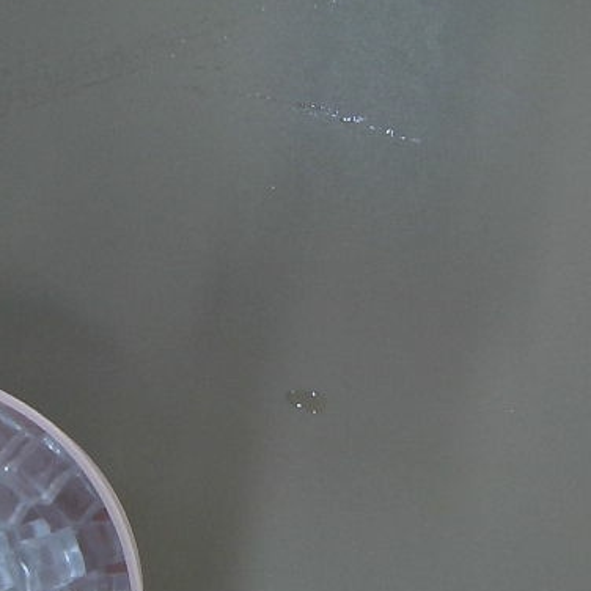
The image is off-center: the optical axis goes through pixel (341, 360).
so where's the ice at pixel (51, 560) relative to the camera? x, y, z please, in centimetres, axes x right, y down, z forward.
(-12.5, 8.6, 31.3)
